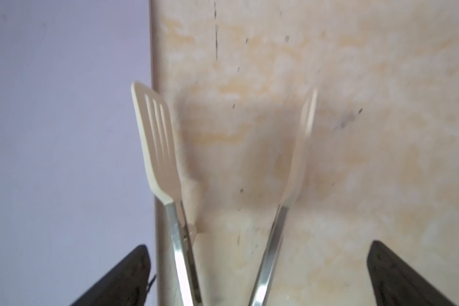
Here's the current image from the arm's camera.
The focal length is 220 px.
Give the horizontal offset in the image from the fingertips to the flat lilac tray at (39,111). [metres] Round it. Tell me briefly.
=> Looks like 0.21 metres to the left.
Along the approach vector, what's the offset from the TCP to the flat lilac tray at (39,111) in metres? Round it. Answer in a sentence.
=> The flat lilac tray at (39,111) is 0.14 metres ahead.
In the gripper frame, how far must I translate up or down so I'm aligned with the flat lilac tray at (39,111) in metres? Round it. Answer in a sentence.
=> It's 0.01 metres up.
